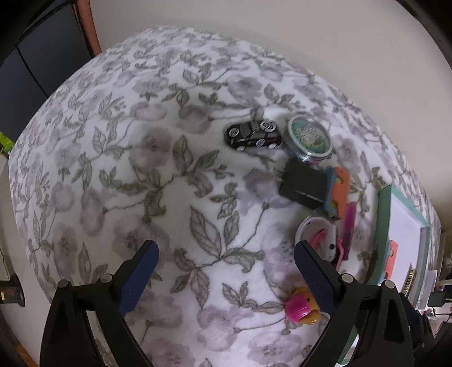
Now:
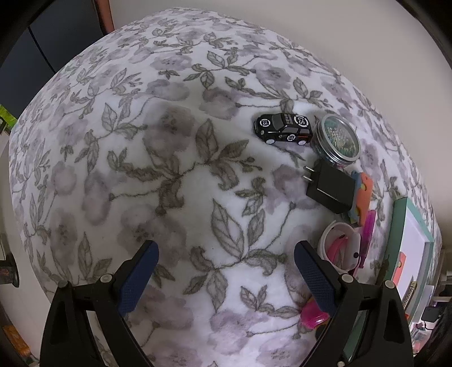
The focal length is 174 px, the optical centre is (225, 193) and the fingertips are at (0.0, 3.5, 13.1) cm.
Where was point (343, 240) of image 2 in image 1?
[321, 234]
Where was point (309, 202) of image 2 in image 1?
[282, 201]
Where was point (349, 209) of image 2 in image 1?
[322, 203]
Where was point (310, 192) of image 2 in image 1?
[282, 191]
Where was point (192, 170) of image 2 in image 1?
[171, 181]
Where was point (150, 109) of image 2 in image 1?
[133, 131]
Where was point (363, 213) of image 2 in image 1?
[341, 206]
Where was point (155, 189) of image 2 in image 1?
[141, 200]
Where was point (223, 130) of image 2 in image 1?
[196, 143]
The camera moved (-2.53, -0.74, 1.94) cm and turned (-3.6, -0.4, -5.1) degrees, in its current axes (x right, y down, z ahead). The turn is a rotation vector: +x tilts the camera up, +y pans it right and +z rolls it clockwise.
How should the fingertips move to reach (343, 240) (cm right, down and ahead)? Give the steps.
Match in image 1: (321, 234)
Lens distortion: too large to triangulate
Depth ≈ 16.2 cm
Right of the camera ≈ 13.7 cm
Down from the camera ≈ 5.4 cm
Offset = (right, down, depth) − fingertips = (13.7, 5.4, 16.2) − (0.0, 3.5, 13.1) = (13.7, 1.9, 3.1) cm
Would closing now pinch that exact spot? no
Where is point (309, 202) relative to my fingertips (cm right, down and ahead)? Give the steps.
Match in image 1: (282, 201)
Lens distortion: too large to triangulate
Depth ≈ 17.9 cm
Right of the camera ≈ 9.4 cm
Down from the camera ≈ 1.0 cm
Offset = (right, down, depth) − fingertips = (9.4, 1.0, 17.9) − (0.0, 3.5, 13.1) = (9.4, -2.5, 4.8) cm
Would closing now pinch that exact spot? no
